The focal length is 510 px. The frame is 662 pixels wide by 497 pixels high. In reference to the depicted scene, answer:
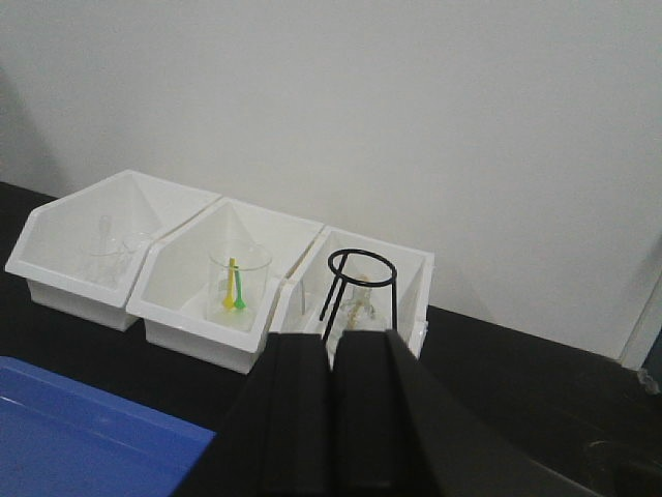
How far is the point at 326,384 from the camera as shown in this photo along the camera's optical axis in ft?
0.312

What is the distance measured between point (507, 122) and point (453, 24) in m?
0.140

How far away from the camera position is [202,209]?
69.9cm

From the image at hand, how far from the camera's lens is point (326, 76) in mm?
700

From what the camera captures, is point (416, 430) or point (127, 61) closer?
point (416, 430)

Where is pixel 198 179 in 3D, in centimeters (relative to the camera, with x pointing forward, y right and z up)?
(81.4, -20.8, 8.4)

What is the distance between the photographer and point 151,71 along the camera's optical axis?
2.514 feet

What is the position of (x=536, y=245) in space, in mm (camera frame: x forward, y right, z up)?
(710, 282, -18)

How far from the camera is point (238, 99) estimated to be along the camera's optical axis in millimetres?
746

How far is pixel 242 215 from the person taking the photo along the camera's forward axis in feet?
2.413

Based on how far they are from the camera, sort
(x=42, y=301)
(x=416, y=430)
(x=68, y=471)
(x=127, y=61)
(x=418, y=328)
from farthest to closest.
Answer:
(x=127, y=61)
(x=42, y=301)
(x=418, y=328)
(x=68, y=471)
(x=416, y=430)

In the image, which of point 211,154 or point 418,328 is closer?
point 418,328

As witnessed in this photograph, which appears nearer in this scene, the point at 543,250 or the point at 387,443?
the point at 387,443

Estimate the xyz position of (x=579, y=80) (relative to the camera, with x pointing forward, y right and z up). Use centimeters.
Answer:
(62.4, 29.9, 18.3)

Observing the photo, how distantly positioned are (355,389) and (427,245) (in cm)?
67.2

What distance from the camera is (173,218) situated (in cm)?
76.9

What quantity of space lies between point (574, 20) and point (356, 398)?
2.111ft

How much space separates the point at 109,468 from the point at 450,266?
0.501 m

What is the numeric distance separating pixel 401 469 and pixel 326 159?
682 mm

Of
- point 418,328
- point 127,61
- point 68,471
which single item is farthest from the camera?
point 127,61

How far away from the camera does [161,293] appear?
23.69 inches

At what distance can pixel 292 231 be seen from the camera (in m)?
0.722

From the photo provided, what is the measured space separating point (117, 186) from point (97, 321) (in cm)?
21.2
